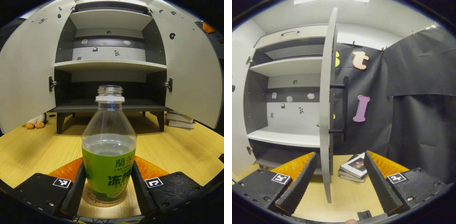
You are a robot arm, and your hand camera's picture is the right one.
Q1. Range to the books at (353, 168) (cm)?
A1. 58.1 centimetres

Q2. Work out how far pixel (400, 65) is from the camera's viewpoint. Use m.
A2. 0.741 metres

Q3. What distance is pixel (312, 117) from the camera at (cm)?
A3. 68.4 centimetres

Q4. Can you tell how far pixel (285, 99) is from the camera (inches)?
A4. 25.1 inches

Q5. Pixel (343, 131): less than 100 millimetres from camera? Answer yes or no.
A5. No

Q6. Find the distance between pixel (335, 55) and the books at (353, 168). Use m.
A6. 0.763 metres

